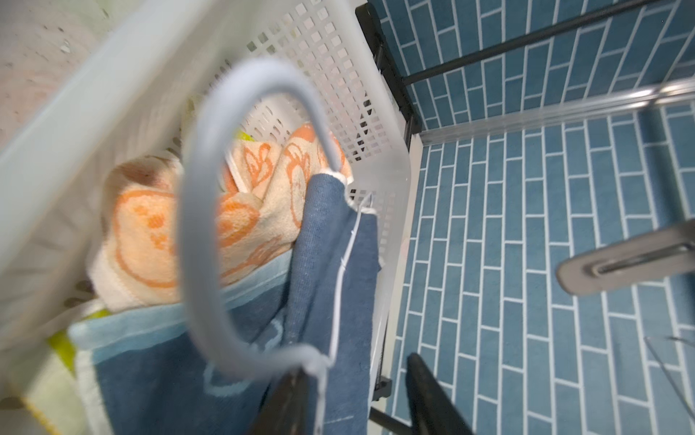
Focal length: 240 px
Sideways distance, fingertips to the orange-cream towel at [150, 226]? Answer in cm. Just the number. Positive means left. 9.7
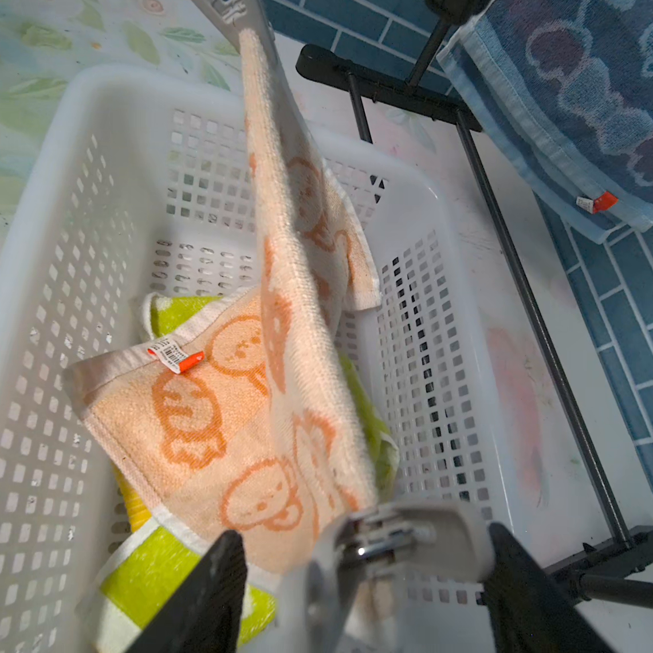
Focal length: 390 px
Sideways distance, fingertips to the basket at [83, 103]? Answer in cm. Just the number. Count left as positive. 15.2
